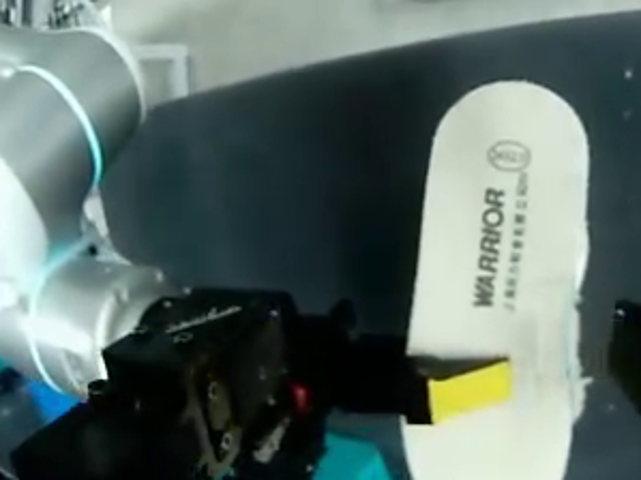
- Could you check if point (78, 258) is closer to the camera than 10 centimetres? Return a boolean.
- false
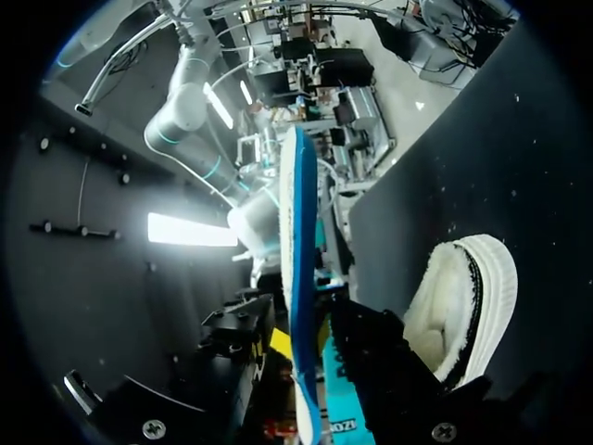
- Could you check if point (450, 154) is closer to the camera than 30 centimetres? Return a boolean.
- true
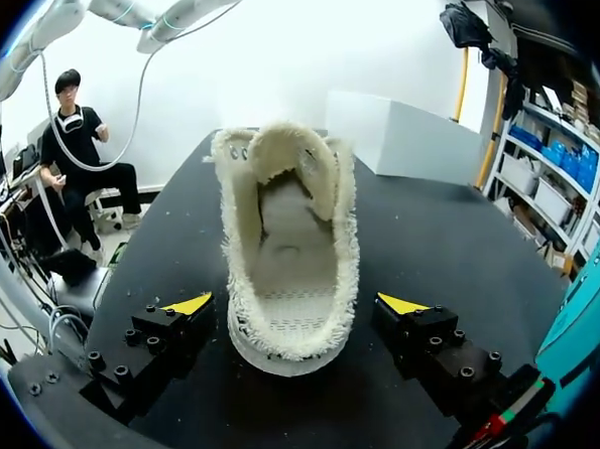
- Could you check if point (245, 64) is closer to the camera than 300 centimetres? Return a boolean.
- true
